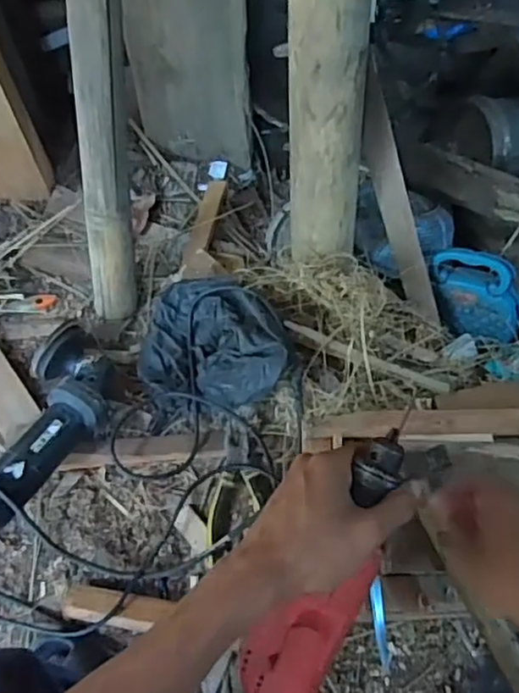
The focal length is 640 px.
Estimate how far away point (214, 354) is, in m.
0.773
